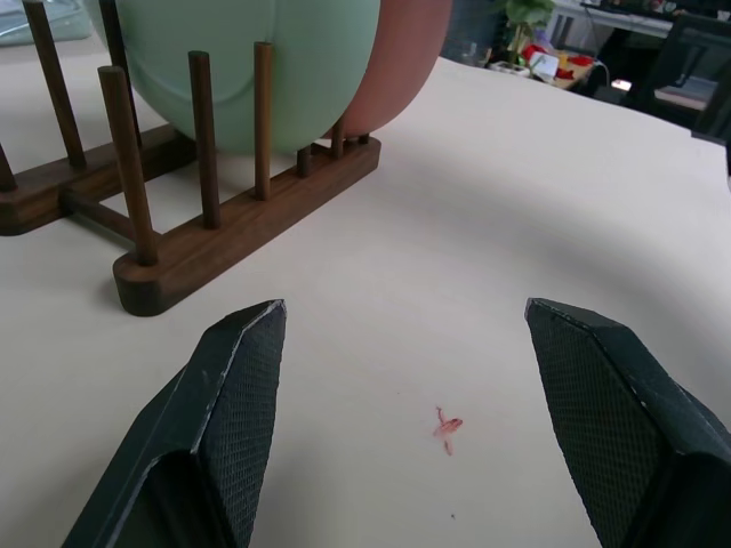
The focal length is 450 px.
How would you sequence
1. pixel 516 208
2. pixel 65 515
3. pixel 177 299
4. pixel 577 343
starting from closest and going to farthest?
1. pixel 577 343
2. pixel 65 515
3. pixel 177 299
4. pixel 516 208

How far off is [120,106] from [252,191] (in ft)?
0.32

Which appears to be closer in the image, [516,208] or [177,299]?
[177,299]

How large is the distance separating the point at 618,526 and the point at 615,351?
1.05 inches

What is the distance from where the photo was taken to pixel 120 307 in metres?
0.19

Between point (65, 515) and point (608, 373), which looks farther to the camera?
point (65, 515)

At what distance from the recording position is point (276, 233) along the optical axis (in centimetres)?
24.5

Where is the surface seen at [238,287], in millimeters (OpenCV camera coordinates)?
(-59, 5, 210)

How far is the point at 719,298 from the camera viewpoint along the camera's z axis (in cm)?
26.1

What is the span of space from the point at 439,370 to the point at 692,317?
159 mm

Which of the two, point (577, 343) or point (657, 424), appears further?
point (577, 343)

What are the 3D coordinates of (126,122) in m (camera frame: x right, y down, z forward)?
(-0.082, -0.053, 0.151)

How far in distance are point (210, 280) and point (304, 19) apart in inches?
4.79

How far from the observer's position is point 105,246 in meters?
0.22

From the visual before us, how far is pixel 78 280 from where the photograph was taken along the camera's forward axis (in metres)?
0.20

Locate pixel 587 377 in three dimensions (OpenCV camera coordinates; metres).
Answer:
(0.038, 0.017, 0.077)

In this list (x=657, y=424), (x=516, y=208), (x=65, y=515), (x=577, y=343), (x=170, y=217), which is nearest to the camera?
(x=657, y=424)

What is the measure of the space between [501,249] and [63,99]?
246mm

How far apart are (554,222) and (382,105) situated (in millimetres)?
139

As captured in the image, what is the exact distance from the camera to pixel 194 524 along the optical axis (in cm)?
6.2

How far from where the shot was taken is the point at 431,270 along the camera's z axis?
241mm

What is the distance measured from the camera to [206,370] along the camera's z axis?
7.0cm

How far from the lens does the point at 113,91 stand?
5.63 inches
